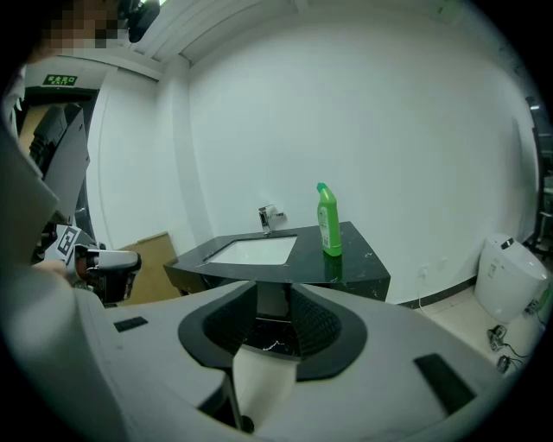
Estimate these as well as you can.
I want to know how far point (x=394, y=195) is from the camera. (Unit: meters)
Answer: Around 0.571 m
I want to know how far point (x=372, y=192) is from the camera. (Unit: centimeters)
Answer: Around 61.4 cm
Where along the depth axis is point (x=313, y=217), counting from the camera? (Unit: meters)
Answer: Around 0.762 m
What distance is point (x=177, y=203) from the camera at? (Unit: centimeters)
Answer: Around 83.8 cm
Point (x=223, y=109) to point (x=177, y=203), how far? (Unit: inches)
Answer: Around 30.8 in
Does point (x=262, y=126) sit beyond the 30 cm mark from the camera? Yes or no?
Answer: Yes
